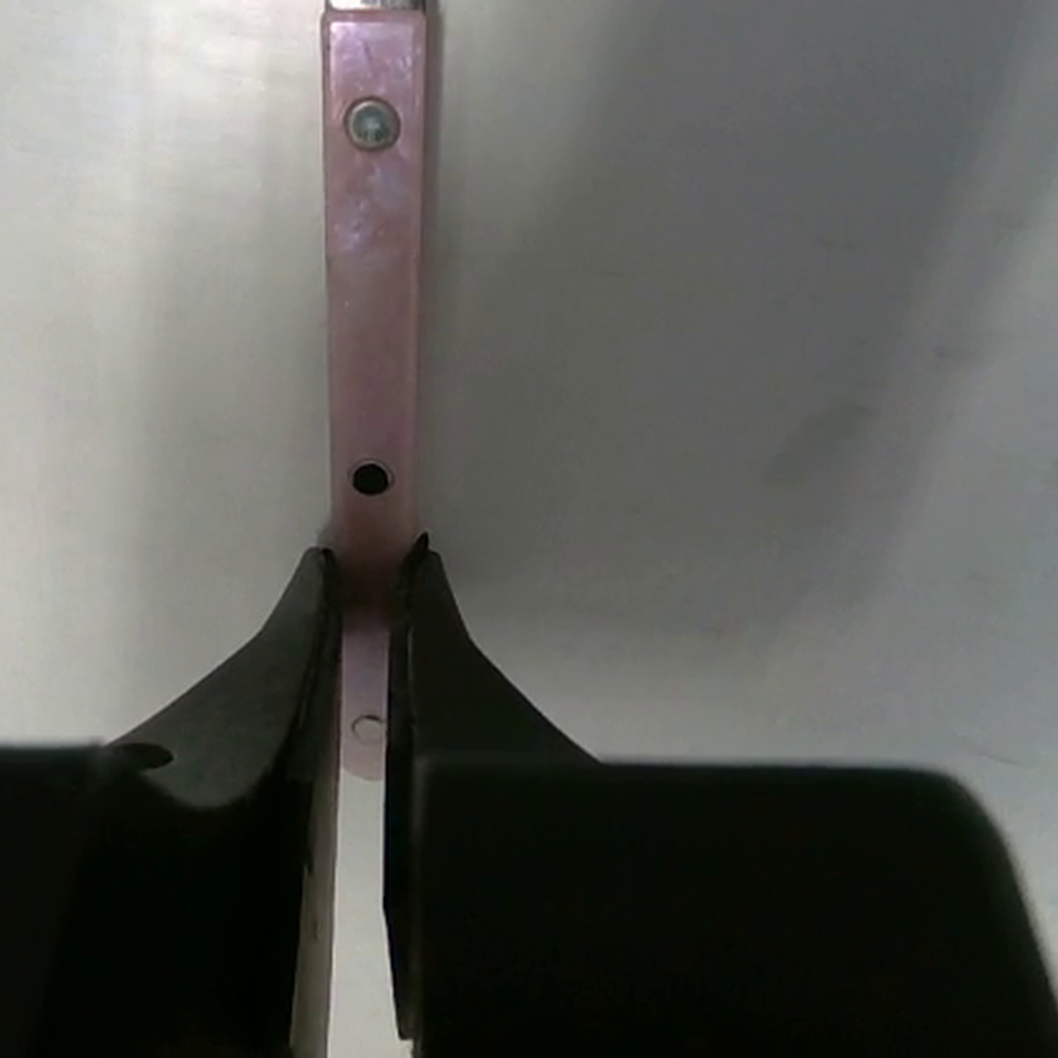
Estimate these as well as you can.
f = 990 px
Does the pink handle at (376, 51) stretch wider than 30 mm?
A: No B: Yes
A: No

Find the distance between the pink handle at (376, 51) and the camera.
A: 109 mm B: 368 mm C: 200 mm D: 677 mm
A: 109 mm

